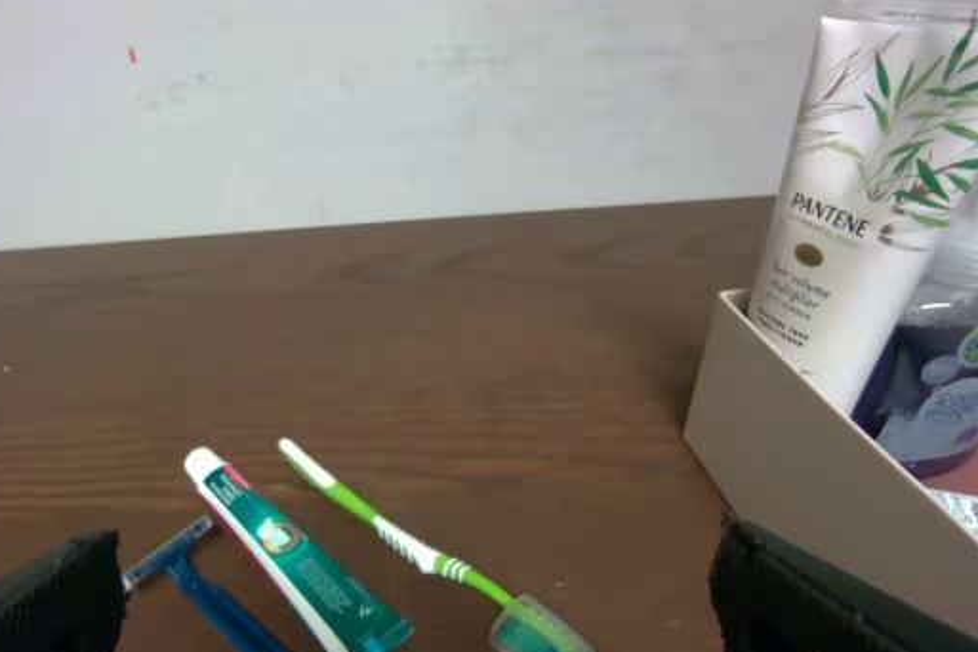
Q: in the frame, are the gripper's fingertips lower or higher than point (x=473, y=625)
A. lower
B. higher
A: B
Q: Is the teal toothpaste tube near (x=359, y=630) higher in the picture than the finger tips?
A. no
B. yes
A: A
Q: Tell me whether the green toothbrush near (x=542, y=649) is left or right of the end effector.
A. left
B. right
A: B
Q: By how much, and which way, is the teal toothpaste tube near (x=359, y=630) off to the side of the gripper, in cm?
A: left 1.7 cm
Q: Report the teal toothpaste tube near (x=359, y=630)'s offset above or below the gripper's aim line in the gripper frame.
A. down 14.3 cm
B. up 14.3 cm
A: A
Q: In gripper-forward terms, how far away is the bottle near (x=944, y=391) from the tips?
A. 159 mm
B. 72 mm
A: A
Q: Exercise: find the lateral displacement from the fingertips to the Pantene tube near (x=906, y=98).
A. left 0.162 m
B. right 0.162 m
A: B
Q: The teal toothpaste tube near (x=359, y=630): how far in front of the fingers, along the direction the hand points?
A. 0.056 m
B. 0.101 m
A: B
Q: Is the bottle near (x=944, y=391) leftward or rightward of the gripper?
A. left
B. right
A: B
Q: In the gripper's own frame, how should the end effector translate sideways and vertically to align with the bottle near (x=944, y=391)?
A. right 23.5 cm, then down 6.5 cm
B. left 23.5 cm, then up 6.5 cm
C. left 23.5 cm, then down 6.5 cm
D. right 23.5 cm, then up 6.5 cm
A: A
